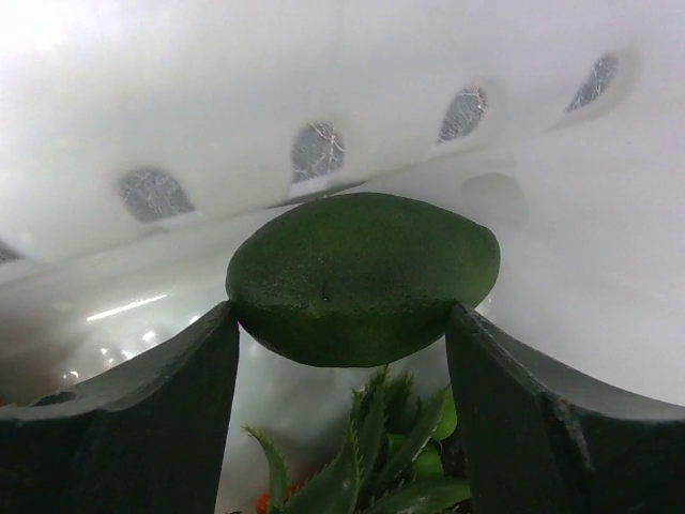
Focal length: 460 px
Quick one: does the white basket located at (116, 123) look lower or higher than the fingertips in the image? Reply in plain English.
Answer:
The white basket located at (116, 123) is higher in the image.
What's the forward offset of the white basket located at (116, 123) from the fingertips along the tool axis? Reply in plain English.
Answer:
The gripper's remaining advance to be level with the white basket is 5.5 cm.
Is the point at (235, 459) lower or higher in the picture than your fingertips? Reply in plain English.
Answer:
The point at (235, 459) is lower in the picture.
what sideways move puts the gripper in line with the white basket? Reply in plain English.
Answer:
With respect to the gripper tips, the lateral displacement of the white basket is 7.9 cm left.
